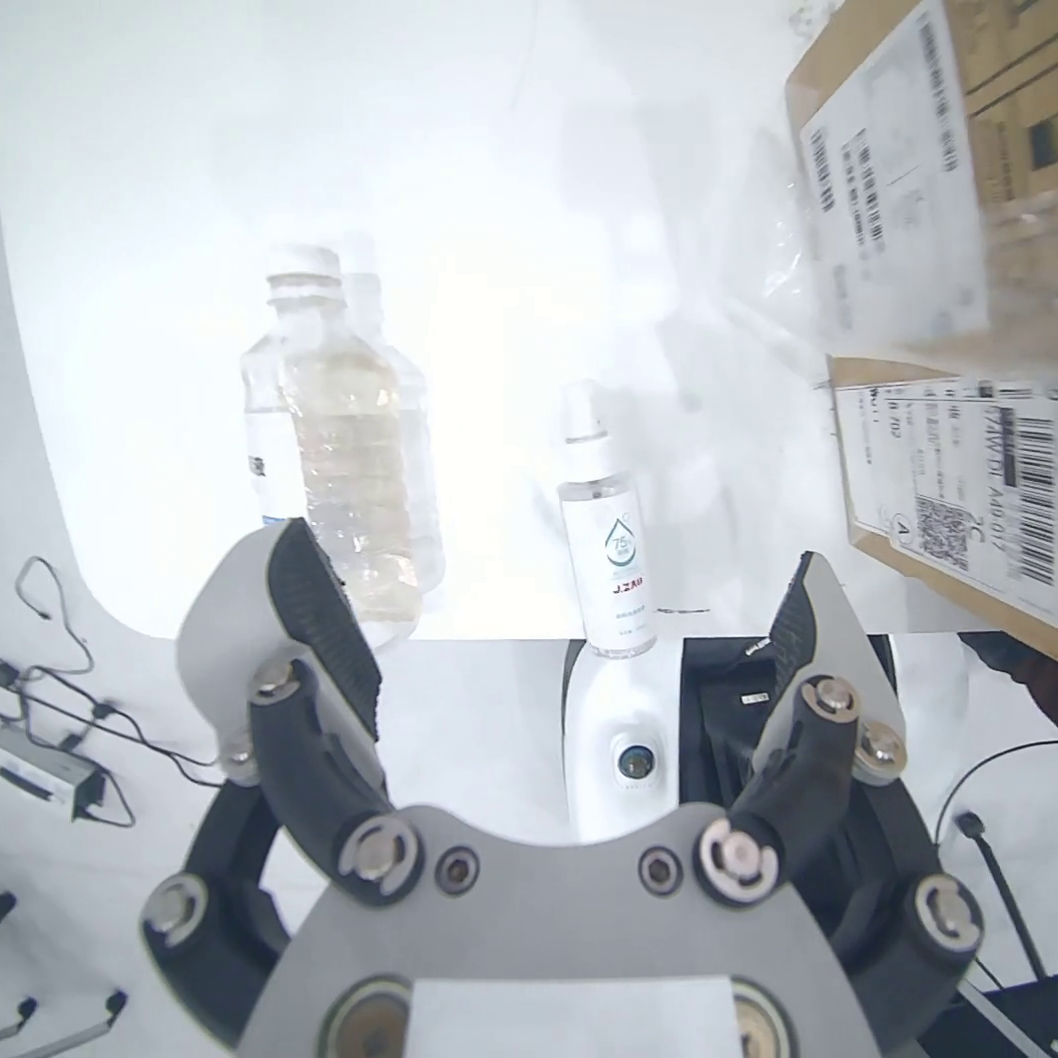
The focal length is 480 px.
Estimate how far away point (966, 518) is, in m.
0.176
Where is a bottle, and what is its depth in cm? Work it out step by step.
Location: (598, 497)
Edge pixels: (576, 383), (628, 657)
Span in the image = √((628 − 576)² + (657 − 383)²) = 279 px
True span ≈ 14.0 cm
Depth = focal length × true span / span in the image = 480 × 14.0 / 279 = 24.1 cm
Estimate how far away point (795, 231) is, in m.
0.227
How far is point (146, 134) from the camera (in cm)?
20.8
